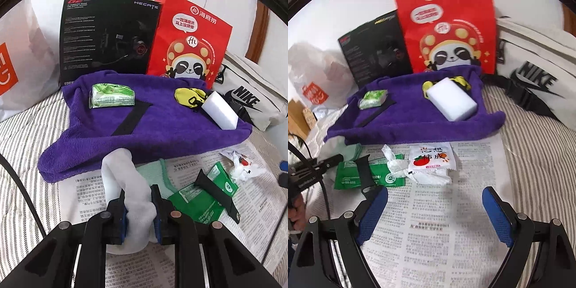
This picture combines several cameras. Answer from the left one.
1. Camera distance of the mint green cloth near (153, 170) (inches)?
I'd say 5.9 in.
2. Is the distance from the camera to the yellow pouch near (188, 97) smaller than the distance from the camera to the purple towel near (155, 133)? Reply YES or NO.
NO
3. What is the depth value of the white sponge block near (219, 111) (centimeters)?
23.5 cm or so.
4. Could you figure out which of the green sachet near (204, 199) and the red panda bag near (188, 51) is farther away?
That would be the red panda bag.
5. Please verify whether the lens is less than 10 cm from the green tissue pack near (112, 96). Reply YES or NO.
NO
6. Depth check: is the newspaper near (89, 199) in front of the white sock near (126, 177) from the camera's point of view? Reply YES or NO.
NO
